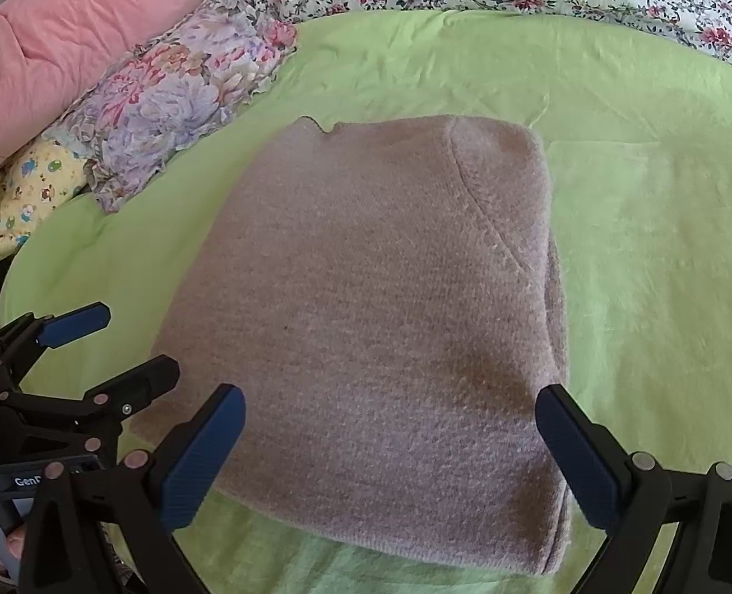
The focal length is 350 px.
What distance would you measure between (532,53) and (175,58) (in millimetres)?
544

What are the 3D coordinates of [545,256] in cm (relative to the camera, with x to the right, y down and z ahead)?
(8.3, -1.9, 14.6)

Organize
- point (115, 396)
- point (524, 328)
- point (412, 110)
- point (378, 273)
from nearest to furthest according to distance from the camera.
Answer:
point (115, 396), point (524, 328), point (378, 273), point (412, 110)

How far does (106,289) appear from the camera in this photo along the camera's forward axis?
1.060 feet

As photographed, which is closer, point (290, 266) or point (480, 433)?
point (480, 433)

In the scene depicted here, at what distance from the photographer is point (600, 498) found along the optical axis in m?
0.06

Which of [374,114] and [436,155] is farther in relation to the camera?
[374,114]

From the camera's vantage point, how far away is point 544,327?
12.7 cm

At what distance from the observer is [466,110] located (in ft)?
1.07

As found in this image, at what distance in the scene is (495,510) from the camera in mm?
105

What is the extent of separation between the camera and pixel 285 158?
0.25 m

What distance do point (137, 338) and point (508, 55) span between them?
513 mm

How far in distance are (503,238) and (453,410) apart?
3.21 inches

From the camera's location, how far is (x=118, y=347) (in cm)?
26.3

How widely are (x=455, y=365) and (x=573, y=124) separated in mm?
294

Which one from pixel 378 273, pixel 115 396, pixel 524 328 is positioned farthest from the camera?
pixel 378 273

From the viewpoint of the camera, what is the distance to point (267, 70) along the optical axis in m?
0.49

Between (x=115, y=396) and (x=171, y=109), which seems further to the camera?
(x=171, y=109)

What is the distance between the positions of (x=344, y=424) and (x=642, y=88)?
446mm

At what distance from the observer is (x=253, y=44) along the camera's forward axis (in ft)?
1.55

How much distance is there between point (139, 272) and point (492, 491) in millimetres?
372

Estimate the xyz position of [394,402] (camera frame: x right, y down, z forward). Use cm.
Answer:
(1.1, 4.2, 13.3)

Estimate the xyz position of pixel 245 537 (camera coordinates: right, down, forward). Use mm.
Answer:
(-67, 129, 146)
